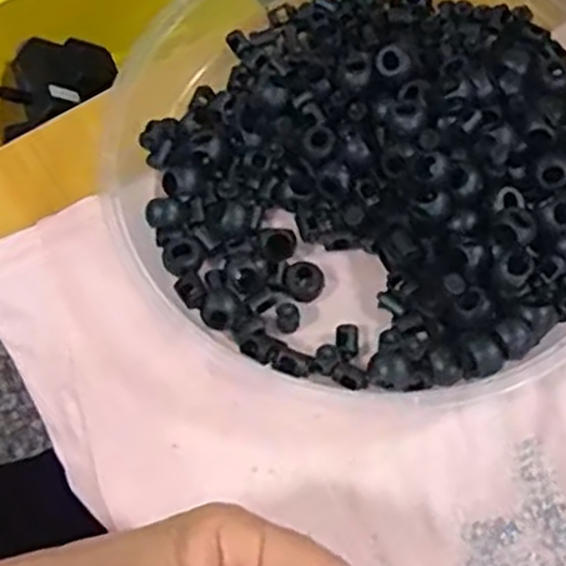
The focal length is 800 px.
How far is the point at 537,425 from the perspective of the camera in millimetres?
320

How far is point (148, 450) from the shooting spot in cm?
33.0

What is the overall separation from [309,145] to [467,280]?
0.093 meters

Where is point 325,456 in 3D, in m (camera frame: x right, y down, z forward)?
(0.017, 0.068, 0.321)

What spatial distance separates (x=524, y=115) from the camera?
13.55 inches

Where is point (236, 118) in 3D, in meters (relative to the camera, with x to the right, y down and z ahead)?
(-0.022, -0.077, 0.376)

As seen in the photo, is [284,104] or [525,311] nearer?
[525,311]

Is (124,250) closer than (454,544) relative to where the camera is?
No

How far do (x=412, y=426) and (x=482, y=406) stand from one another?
3.0cm

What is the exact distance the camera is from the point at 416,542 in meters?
0.308

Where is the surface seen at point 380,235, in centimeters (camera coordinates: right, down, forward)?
(4.3, -2.1, 35.0)

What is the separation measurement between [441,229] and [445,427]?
0.270 feet

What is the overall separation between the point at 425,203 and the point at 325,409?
93mm

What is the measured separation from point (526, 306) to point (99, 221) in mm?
191

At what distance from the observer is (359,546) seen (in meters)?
0.310

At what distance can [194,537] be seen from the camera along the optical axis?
9.87 inches

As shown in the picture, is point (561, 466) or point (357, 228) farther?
point (357, 228)

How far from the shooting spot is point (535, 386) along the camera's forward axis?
327mm

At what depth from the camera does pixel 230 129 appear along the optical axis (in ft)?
1.223

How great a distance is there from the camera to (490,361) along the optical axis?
0.309 meters

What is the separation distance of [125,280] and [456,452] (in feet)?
0.520
